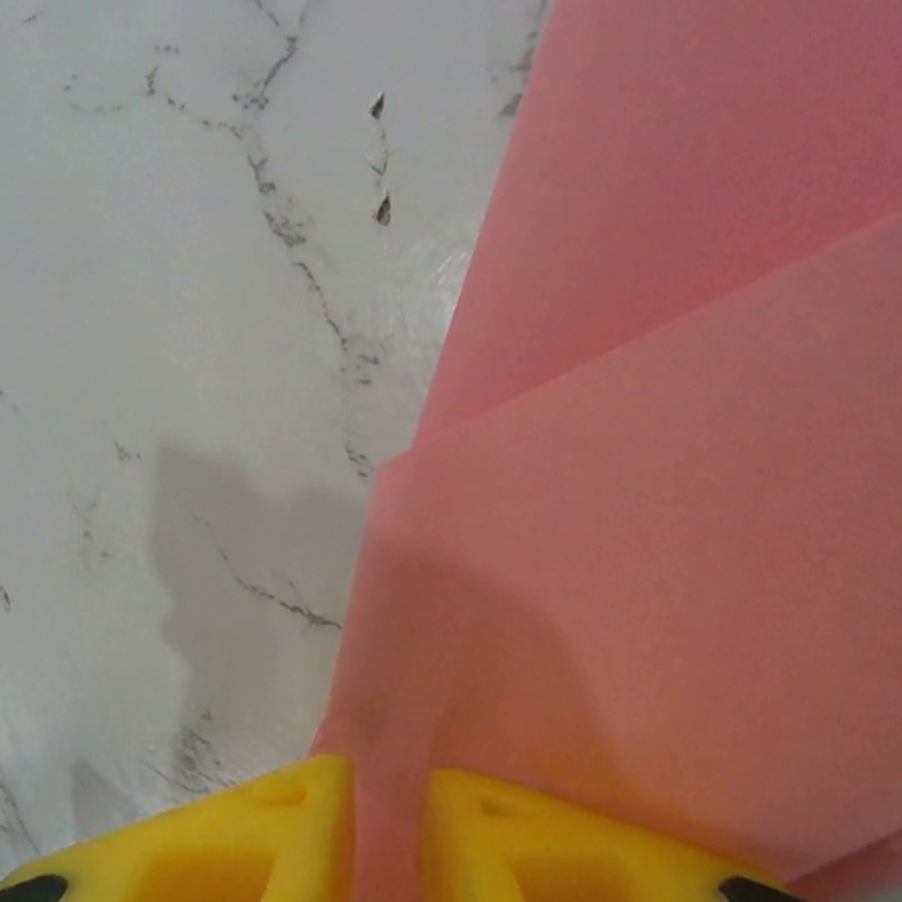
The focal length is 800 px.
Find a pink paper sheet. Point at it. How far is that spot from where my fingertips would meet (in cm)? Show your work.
Where the fingertips would meet: at (401, 799), depth ≈ 9.3 cm
Pink paper sheet: at (708, 591), depth ≈ 6.3 cm
Ahead = object depth - fingertip depth = 6.3 - 9.3 = -3.0 cm
Right of the fingertips ≈ 2.4 cm
Down from the fingertips ≈ -2.8 cm
Distance = √(ahead² + right² + down²) = √((-3.0)² + 2.4² + (-2.8)²) = 4.8 cm
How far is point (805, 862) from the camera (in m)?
0.063
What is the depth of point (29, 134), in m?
0.122
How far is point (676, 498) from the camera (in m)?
0.064
